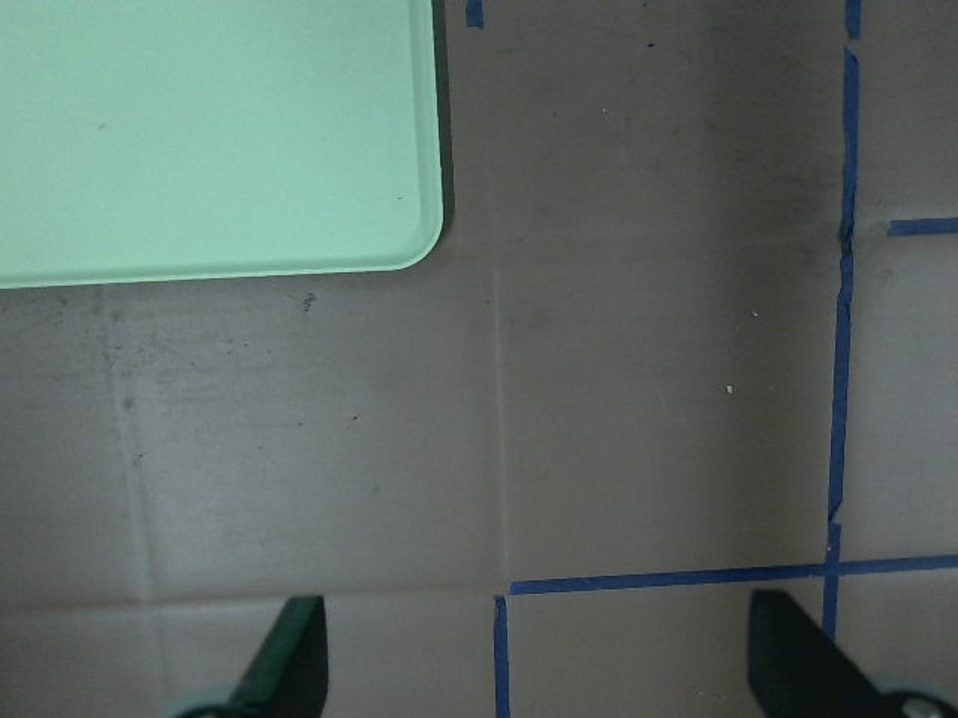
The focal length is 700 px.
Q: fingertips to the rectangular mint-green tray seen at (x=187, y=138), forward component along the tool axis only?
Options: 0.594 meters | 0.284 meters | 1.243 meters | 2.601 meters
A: 0.284 meters
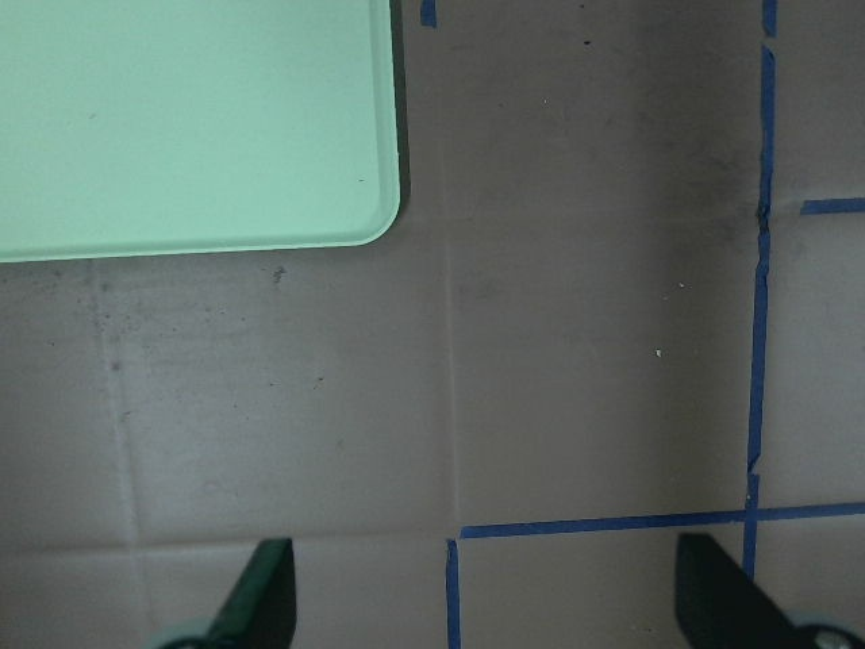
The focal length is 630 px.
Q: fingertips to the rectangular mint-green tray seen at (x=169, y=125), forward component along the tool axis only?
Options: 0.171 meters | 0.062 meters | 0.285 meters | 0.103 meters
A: 0.285 meters
